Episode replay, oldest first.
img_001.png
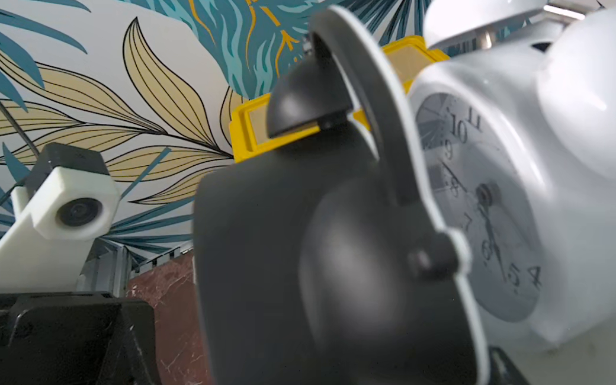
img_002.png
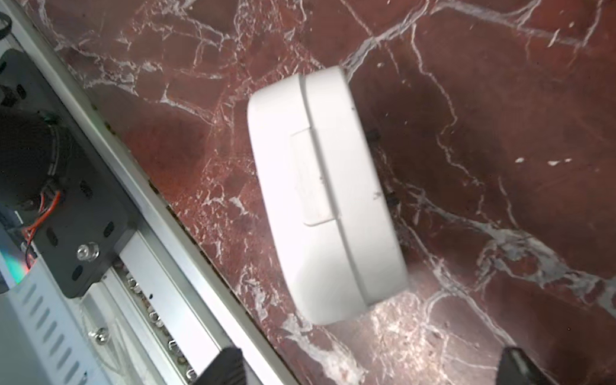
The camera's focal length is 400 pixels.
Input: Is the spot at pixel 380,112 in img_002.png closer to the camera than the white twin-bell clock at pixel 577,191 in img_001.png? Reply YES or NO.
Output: NO
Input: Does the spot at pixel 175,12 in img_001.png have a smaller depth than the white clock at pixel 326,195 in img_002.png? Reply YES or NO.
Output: NO
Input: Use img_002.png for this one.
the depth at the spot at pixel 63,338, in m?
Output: 0.313 meters
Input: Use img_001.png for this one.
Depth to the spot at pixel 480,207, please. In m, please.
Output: 0.118 meters
